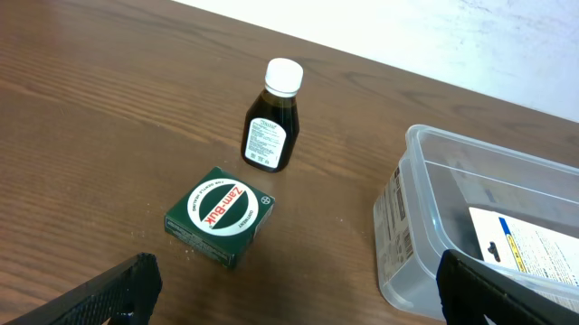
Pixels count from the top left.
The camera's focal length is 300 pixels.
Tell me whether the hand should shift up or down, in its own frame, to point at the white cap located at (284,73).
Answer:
up
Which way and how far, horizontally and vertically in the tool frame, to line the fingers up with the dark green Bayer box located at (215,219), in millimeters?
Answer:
left by 59 millimeters, down by 68 millimeters
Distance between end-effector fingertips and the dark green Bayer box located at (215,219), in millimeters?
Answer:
146 millimeters
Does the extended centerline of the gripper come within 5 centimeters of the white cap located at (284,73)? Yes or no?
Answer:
yes
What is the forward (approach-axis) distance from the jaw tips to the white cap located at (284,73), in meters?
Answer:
0.179 meters
